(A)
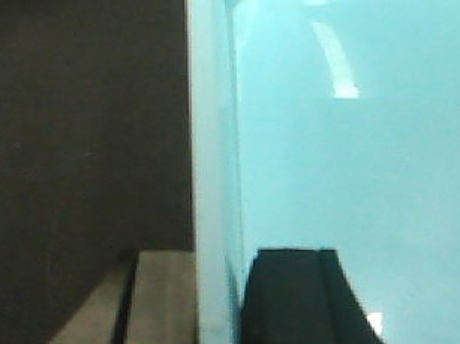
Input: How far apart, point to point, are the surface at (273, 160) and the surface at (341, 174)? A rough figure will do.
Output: 2cm
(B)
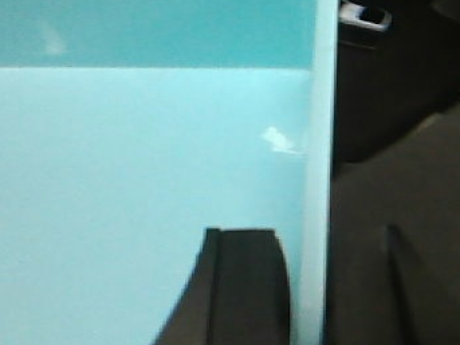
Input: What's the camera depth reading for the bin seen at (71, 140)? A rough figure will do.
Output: 25cm
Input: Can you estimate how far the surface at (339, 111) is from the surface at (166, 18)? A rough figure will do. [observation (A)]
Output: 42cm
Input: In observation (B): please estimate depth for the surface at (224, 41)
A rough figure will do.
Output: 24cm
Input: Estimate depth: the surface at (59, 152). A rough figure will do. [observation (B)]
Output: 24cm
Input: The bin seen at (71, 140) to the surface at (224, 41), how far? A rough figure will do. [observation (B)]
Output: 7cm
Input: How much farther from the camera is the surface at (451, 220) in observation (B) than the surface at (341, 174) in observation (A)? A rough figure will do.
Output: 33cm
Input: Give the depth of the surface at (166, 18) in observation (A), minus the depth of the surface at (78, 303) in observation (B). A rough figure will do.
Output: 40cm
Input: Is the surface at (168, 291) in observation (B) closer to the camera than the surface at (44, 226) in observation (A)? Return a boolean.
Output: true
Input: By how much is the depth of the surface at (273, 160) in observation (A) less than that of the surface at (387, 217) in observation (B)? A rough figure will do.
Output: 33cm
